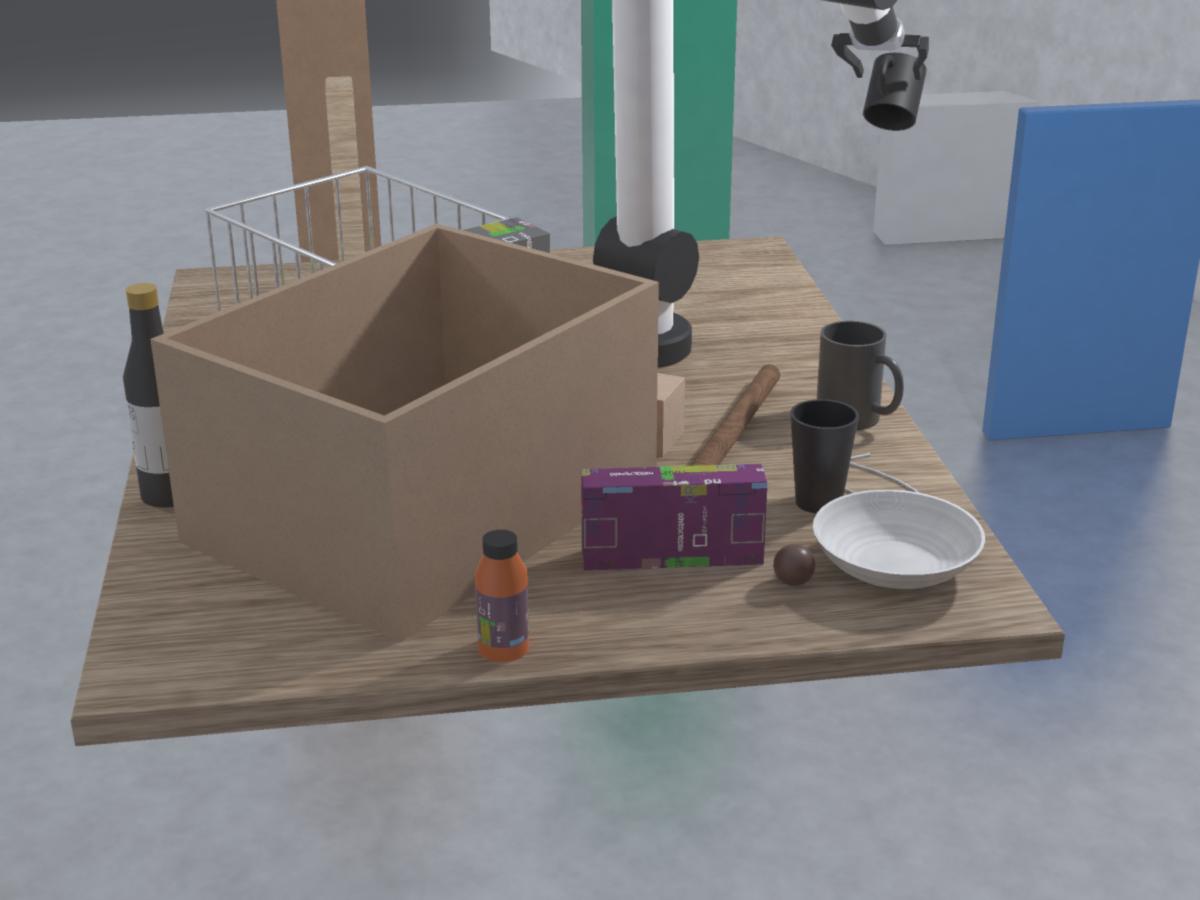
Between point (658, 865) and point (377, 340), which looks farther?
point (658, 865)

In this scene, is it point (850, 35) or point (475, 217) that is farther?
point (475, 217)

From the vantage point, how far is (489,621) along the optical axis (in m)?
1.439

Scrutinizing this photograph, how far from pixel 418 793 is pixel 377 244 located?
147.4cm

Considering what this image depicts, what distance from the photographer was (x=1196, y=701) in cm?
277.7

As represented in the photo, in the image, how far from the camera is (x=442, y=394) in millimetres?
1436

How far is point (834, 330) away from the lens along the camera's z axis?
187.4 cm

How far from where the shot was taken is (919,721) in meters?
2.730

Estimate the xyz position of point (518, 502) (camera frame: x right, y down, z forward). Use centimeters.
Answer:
(-7.8, 5.0, 157.4)

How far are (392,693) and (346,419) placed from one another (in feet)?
0.783

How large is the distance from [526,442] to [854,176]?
3.933 m

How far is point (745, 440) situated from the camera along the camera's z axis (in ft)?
6.034

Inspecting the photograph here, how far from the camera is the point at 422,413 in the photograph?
4.660 ft

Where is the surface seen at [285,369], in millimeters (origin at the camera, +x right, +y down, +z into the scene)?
(-321, -82, 1685)

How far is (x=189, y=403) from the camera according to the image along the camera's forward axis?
1.545 metres

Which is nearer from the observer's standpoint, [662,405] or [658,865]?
[662,405]

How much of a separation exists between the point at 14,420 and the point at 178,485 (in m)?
2.336
